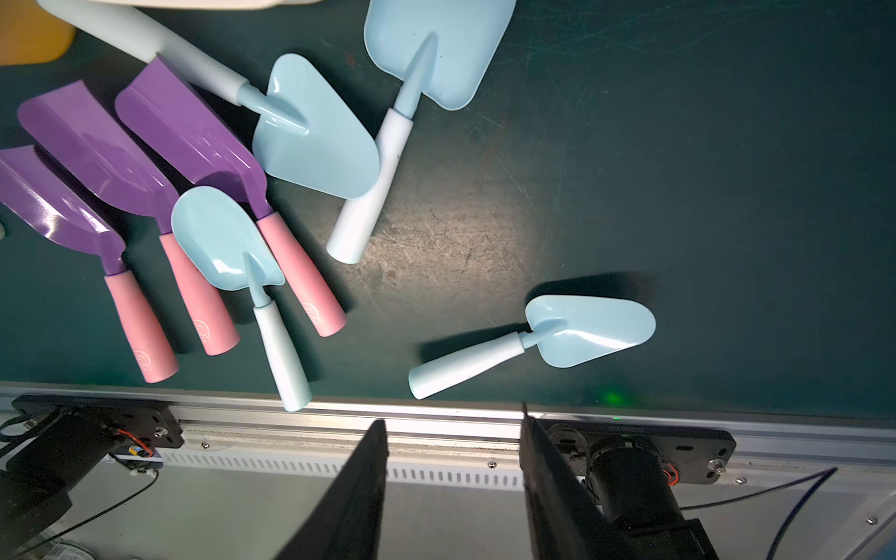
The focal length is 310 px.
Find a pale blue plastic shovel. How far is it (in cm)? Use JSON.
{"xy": [583, 327], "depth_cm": 24.9}
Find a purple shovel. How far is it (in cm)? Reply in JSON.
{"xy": [91, 150], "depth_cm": 21.5}
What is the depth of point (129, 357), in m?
0.335
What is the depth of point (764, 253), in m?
0.224
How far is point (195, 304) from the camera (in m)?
0.258
